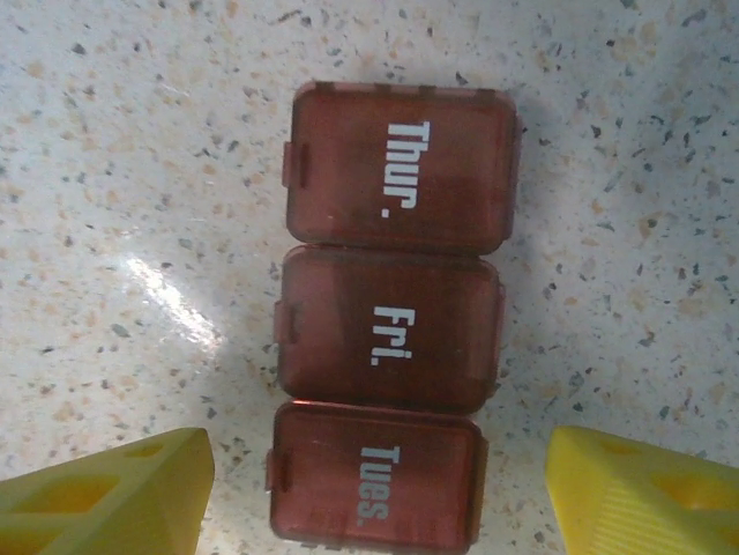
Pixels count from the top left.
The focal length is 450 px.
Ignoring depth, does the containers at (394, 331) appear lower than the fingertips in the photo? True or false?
False
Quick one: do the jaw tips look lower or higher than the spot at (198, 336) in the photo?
Lower
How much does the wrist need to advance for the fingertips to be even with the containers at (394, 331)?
Approx. 0.8 centimeters
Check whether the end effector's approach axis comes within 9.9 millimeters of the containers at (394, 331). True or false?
False
